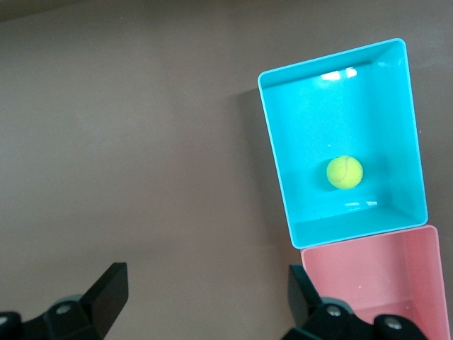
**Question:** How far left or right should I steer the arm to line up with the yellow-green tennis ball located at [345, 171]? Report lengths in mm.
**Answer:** Around 235 millimetres to the right.

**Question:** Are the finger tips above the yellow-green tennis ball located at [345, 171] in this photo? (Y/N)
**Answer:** N.

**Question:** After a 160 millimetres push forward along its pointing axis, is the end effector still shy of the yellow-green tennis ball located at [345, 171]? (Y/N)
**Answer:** Y

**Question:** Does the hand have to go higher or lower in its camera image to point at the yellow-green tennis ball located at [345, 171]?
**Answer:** Up.

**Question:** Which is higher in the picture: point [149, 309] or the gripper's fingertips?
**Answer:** In the picture, the gripper's fingertips appear higher than point [149, 309].

